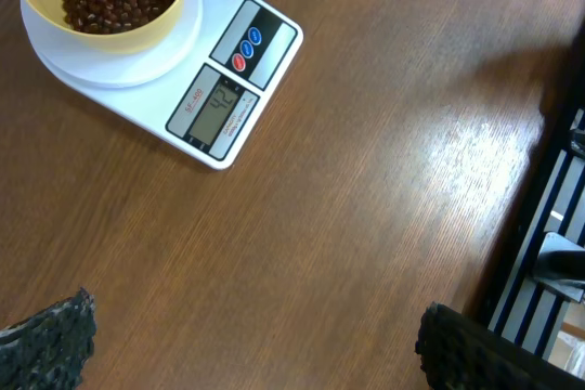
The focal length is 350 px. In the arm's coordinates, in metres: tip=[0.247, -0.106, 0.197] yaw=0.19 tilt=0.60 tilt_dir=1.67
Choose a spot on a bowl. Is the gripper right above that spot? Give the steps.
Bowl: at (133, 41)
Going straight down, the gripper lands at: (246, 270)
Offset right in the picture ≈ -0.085 m
Offset up in the picture ≈ 0.164 m
Picture right, in the arm's axes = (cos(yaw), sin(yaw)) = (cos(0.19), sin(0.19)) = (0.982, 0.189)
Picture up, in the arm's axes = (-sin(yaw), cos(yaw)) = (-0.189, 0.982)
Move = offset right × picture right + offset up × picture up = -0.085 × (0.982, 0.189) + 0.164 × (-0.189, 0.982) = (-0.114, 0.145) m
New position = tip + move = (0.247, -0.106) + (-0.114, 0.145) = (0.133, 0.039) m
Length of the move = √((-0.114)² + 0.145²) = 0.184 m
Lined up (within 0.02 m)? 0.184 ≥ 0.02, so no
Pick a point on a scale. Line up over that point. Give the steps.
Scale: at (191, 88)
Going straight down, the gripper lands at: (246, 270)
Offset right in the picture ≈ -0.050 m
Offset up in the picture ≈ 0.152 m
Picture right, in the arm's axes = (cos(yaw), sin(yaw)) = (cos(0.19), sin(0.19)) = (0.982, 0.189)
Picture up, in the arm's axes = (-sin(yaw), cos(yaw)) = (-0.189, 0.982)
Move = offset right × picture right + offset up × picture up = -0.050 × (0.982, 0.189) + 0.152 × (-0.189, 0.982) = (-0.078, 0.140) m
New position = tip + move = (0.247, -0.106) + (-0.078, 0.140) = (0.169, 0.034) m
Length of the move = √((-0.078)² + 0.140²) = 0.160 m
Already lined up (within 0.02 m)? 0.160 ≥ 0.02, so no
